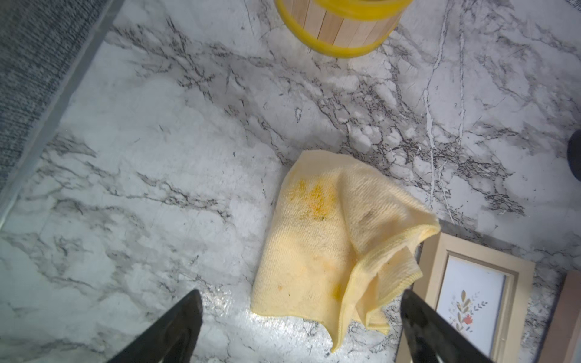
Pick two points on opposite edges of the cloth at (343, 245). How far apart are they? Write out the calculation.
True size: about 15.0 cm
Opposite edges: (306, 320), (380, 172)
Apparent size = sqrt((380 - 306)^2 + (320 - 172)^2) = 165 px
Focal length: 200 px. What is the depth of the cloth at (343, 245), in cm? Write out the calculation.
Distance from the camera = focal length * true size / apparent size = 200 * 15.0 / 165 = 18.2 cm
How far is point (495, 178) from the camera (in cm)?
27.0
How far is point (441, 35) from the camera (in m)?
0.263
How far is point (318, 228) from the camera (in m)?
0.186
